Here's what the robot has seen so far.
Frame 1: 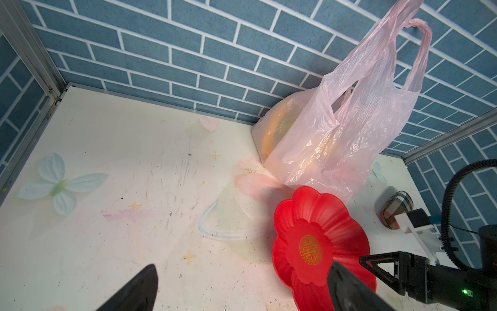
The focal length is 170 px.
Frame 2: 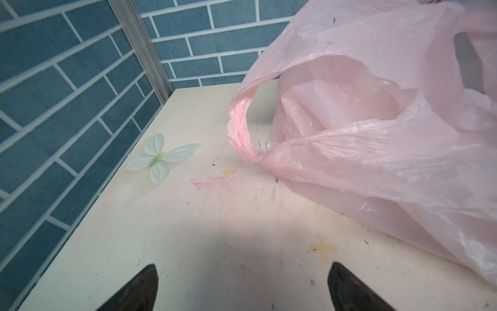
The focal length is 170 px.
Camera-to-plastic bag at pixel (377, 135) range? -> 9.1 cm
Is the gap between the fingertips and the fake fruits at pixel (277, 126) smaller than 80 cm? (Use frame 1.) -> yes
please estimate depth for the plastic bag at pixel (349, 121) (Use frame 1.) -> 37.7 cm
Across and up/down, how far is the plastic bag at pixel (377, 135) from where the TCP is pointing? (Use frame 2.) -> right by 7.2 cm, up by 6.1 cm
